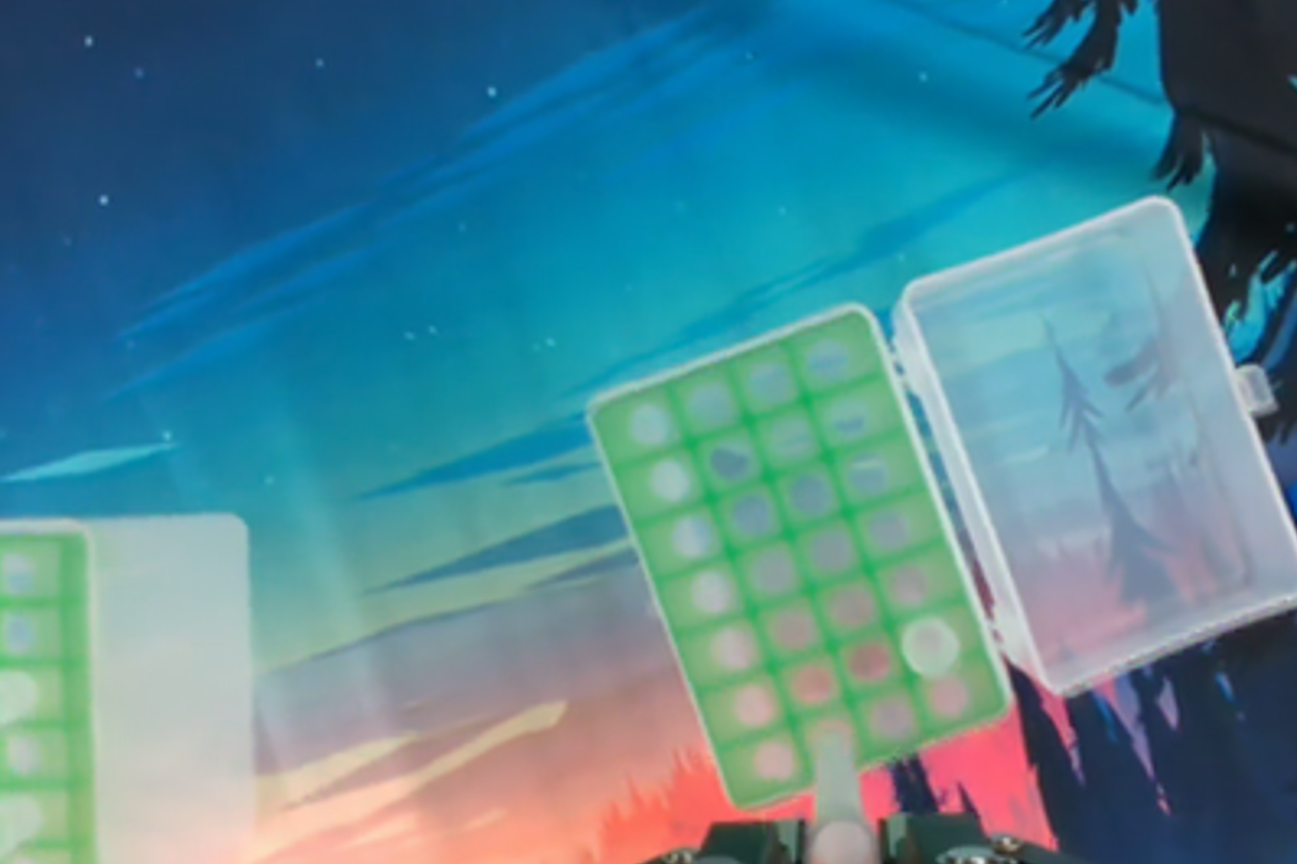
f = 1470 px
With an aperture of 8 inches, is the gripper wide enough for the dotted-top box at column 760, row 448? Yes.
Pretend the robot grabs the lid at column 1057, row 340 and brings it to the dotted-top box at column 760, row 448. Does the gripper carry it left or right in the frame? Left.
